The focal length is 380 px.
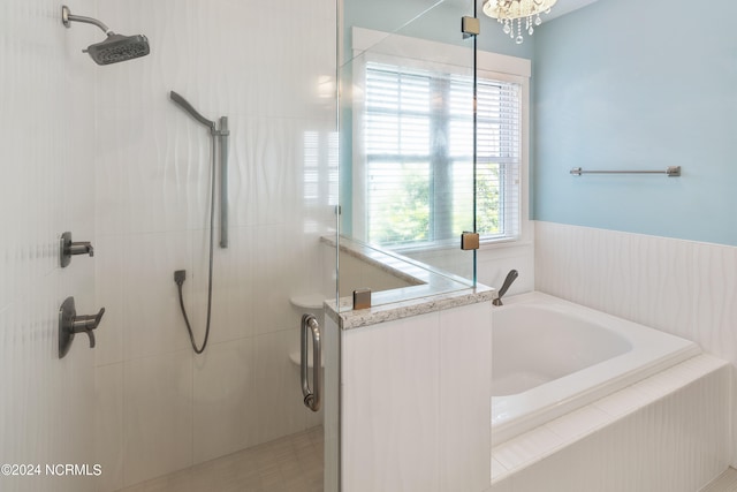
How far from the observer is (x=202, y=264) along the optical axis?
185 centimetres

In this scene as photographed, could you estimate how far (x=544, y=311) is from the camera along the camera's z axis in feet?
8.47

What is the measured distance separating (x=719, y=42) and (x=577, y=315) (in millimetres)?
1596

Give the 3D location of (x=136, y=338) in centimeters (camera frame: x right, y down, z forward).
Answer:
(-105, 42, 173)

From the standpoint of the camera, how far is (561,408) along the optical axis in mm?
1444

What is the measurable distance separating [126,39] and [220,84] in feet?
2.20

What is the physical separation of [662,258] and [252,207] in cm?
227

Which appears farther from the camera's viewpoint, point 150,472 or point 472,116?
point 150,472

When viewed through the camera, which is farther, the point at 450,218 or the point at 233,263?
the point at 233,263

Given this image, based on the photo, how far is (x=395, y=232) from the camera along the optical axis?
1.44m

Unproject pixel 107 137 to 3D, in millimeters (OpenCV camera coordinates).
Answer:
(-1092, -453, 1596)

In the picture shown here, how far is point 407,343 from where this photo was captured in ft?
3.29

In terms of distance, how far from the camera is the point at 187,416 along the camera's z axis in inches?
72.2

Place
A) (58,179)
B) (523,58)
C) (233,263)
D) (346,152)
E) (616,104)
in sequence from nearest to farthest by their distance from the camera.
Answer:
(58,179) → (346,152) → (233,263) → (616,104) → (523,58)

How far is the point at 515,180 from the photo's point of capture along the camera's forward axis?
2.80 metres

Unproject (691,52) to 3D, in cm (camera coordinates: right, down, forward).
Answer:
(167, -100, 197)

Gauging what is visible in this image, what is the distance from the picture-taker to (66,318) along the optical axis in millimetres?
1095

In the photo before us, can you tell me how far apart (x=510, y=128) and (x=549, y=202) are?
0.61m

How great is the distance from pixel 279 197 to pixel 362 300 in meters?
1.18

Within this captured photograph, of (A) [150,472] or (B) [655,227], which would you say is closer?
(A) [150,472]

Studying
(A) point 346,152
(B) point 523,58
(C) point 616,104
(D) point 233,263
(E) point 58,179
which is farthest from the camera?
(B) point 523,58

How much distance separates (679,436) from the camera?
162 cm

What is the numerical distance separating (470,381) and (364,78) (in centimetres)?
139
